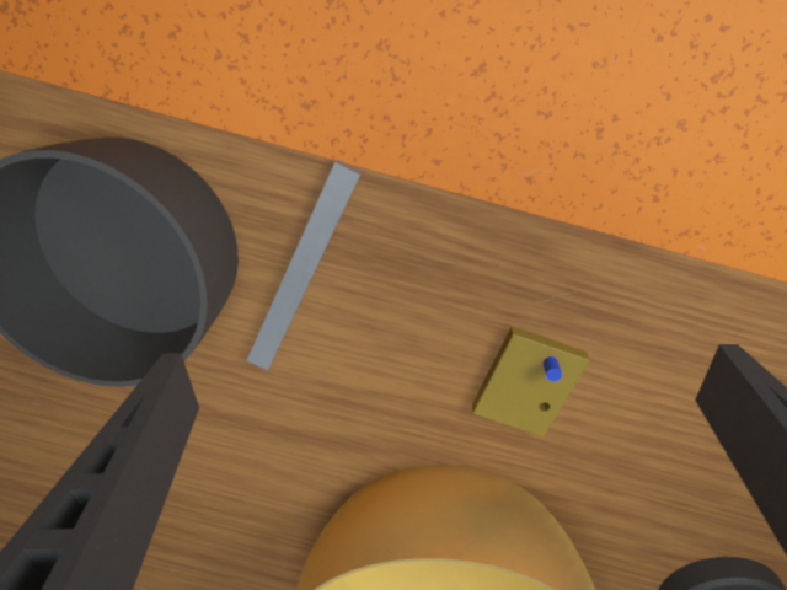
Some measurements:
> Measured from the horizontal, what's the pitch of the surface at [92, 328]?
about 85 degrees
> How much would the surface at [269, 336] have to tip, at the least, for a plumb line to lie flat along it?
about 90 degrees
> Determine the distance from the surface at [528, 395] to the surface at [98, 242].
about 27.5 cm
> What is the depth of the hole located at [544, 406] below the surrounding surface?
about 0.8 cm
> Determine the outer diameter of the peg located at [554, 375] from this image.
about 0.9 cm
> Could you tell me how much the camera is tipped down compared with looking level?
about 64 degrees
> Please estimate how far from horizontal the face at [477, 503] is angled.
about 82 degrees
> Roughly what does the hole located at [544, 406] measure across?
about 0.7 cm
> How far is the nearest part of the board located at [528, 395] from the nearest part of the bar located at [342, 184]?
about 12.0 cm
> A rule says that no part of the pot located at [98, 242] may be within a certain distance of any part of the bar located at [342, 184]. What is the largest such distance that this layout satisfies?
about 2.5 cm
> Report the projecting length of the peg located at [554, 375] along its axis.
about 1.3 cm
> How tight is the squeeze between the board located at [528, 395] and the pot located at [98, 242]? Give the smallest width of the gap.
about 16.5 cm
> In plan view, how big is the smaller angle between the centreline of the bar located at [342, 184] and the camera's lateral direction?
about 64 degrees
